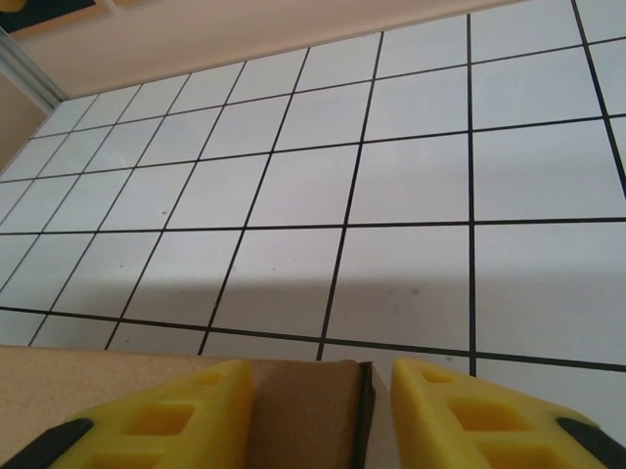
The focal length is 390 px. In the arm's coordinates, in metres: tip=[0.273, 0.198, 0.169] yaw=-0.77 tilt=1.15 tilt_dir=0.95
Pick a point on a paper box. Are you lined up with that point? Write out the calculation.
Paper box: at (304, 411)
Spot straight below the gripper: (323, 383)
Error right in the image ~ -0.005 m
Error up in the image ~ -0.006 m
Image right, in the arm's axes = (cos(yaw), sin(yaw)) = (cos(-0.77), sin(-0.77)) = (0.718, -0.696)
Image up, in the arm's axes = (-sin(yaw), cos(yaw)) = (0.696, 0.718)
Move = error right * image right + error up * image up = -0.005 * (0.718, -0.696) + (-0.006) * (0.696, 0.718) = (-0.008, -0.001) m
Goal = tip + move = (0.273, 0.198) + (-0.008, -0.001) = (0.265, 0.197) m
Length of the move = sqrt((-0.008)**2 + (-0.001)**2) = 0.008 m
Lined up (within 0.02 m)? 0.008 < 0.02, so yes
